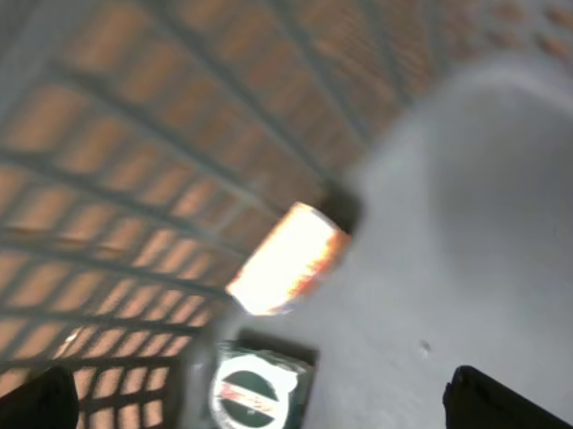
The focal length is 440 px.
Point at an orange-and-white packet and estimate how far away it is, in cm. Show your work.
Position in the image: (300, 249)
Edges: (249, 313), (326, 218)
Size in the image = √((326 − 249)² + (313 − 218)²) = 122 px
Real size ≈ 7.6 cm
Depth = focal length × real size / size in the image = 440 × 7.6 / 122 = 27.4 cm
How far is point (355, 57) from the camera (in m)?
0.228
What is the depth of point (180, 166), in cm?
20.6
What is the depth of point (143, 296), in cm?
26.0
